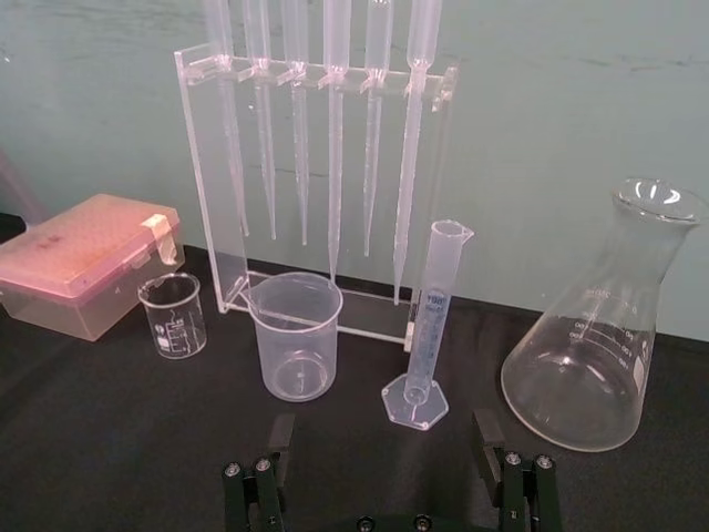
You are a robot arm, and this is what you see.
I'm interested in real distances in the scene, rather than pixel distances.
- spatial distance the spot at pixel (x=212, y=492) to the spot at pixel (x=487, y=126): 47.0 centimeters
- the spot at pixel (x=131, y=507)–the spot at pixel (x=434, y=18) distance: 29.4 centimeters
- deeper object, the spot at pixel (x=511, y=175) vs the spot at pixel (x=434, y=18): the spot at pixel (x=511, y=175)
- est. distance the spot at pixel (x=27, y=18) to the spot at pixel (x=490, y=133): 65.4 centimeters
